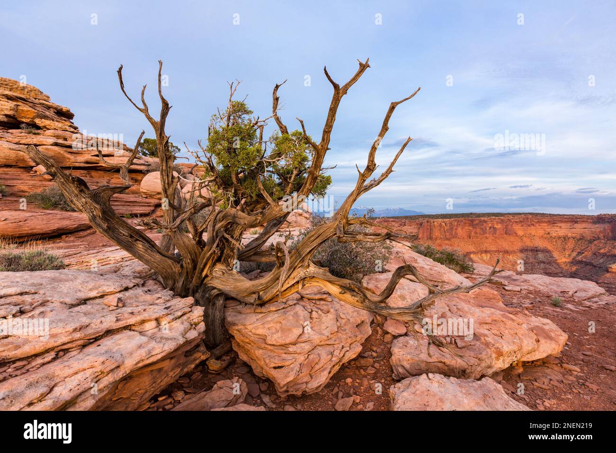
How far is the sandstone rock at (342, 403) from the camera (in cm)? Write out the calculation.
Endpoints: (334, 405), (352, 403)
Physical size ~ 34.9 cm
Apparent size = sqrt((352 - 334)**2 + (405 - 403)**2) = 18 px
Focal length ~ 250 px
Distance from the camera = focal length * physical size / apparent size = 250 * 34.9 / 18 = 484.7 cm
